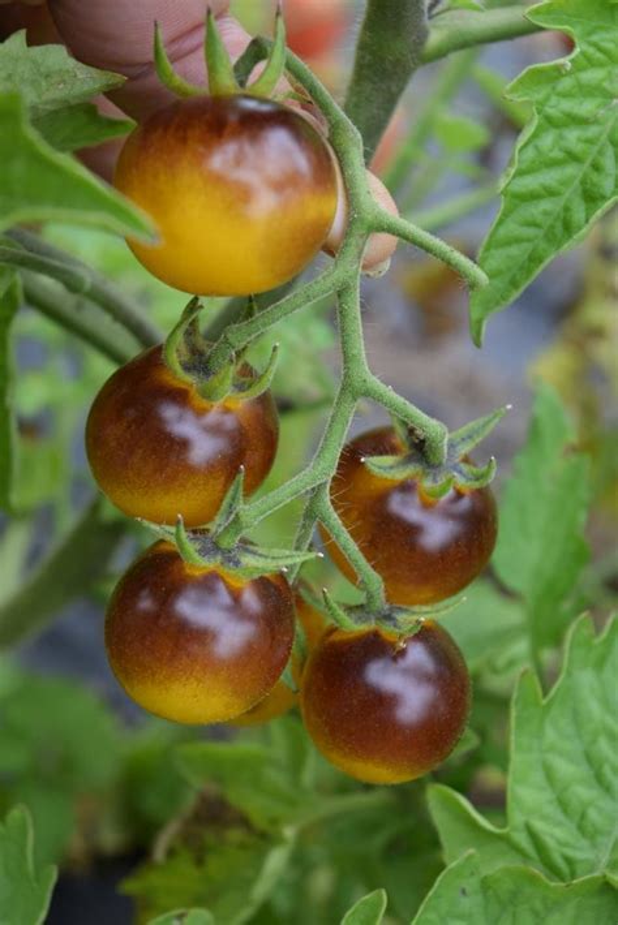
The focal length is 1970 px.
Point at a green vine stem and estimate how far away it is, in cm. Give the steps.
Pixel: (350, 345)
Endpoints: (307, 68), (369, 603)
Size in the image = sqrt((369 - 307)^2 + (603 - 68)^2) = 539 px
Physical size: about 7.4 cm
Depth = focal length * physical size / size in the image = 1970 * 7.4 / 539 = 27.0 cm
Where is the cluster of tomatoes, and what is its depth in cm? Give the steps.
Pixel: (201, 443)
Endpoints: (180, 104), (347, 771)
Size in the image = sqrt((347 - 180)^2 + (771 - 104)^2) = 688 px
Physical size: about 9.6 cm
Depth = focal length * physical size / size in the image = 1970 * 9.6 / 688 = 27.5 cm
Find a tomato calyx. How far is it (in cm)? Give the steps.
Pixel: (231, 555)
Endpoints: (141, 521), (320, 556)
Size in the image = sqrt((320 - 141)^2 + (556 - 521)^2) = 182 px
Physical size: about 2.5 cm
Depth = focal length * physical size / size in the image = 1970 * 2.5 / 182 = 27.1 cm
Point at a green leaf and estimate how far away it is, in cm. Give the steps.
Pixel: (545, 521)
Endpoints: (540, 646), (548, 388)
Size in the image = sqrt((548 - 540)^2 + (646 - 388)^2) = 258 px
Physical size: about 5.4 cm
Depth = focal length * physical size / size in the image = 1970 * 5.4 / 258 = 41.2 cm
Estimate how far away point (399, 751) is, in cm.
28.2
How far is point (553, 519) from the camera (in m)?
0.41
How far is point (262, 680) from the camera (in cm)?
27.3
